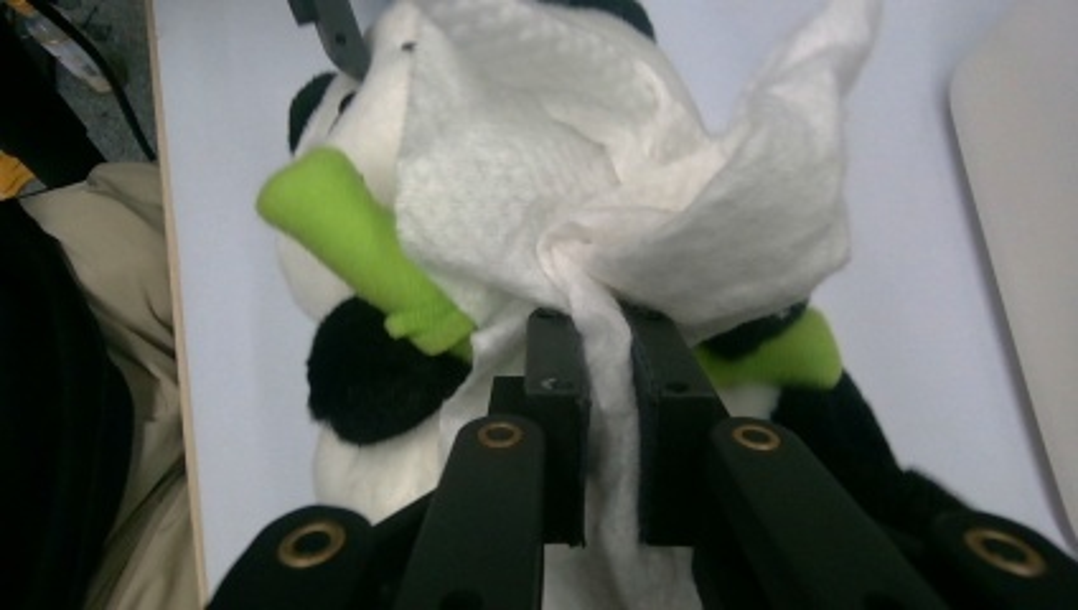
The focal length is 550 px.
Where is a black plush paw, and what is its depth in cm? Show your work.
Position in the image: (382, 385)
Edges: (342, 435), (399, 342)
Size in the image = √((399 − 342)² + (435 − 342)²) = 109 px
Physical size ≈ 2.1 cm
Depth = focal length × physical size ÷ size in the image = 550 × 2.1 ÷ 109 = 10.6 cm
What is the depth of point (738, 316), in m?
0.098
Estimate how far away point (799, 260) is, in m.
0.091
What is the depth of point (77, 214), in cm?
33.4
